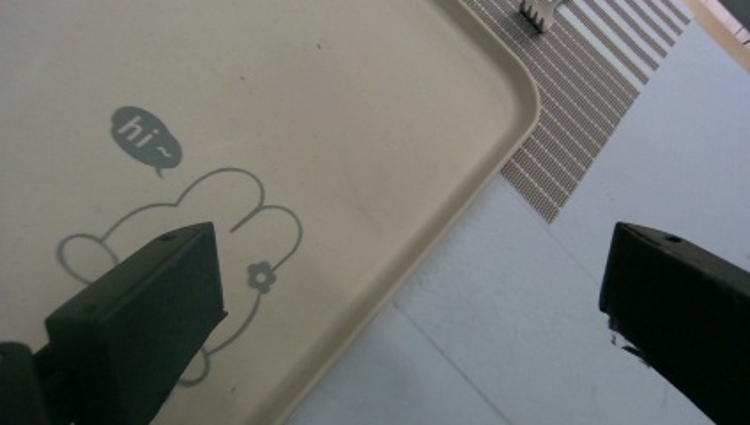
<question>What's the distance from my viewpoint to the beige tray? Answer in a sentence.</question>
<answer>Seen from the camera, the beige tray lies at a depth of 184 millimeters.</answer>
<question>How wide does the speech bubble located at (142,135) measure? Answer in a sentence.</question>
<answer>The speech bubble located at (142,135) is roughly 17 millimeters across.</answer>
<question>How long is the speech bubble located at (142,135) at its longest point? Answer in a sentence.</question>
<answer>In real life, the speech bubble located at (142,135) is about 32 millimeters long.</answer>
<question>Need to know the nearer one: the striped placemat or the speech bubble located at (142,135). Answer in a sentence.</question>
<answer>From the camera's viewpoint, the closer of the striped placemat and the speech bubble located at (142,135) is the speech bubble.</answer>
<question>Checking: how far is the speech bubble located at (142,135) from the beige tray located at (340,112)? Answer in a sentence.</question>
<answer>The straight-line distance between the speech bubble located at (142,135) and the beige tray located at (340,112) is 85 millimeters.</answer>
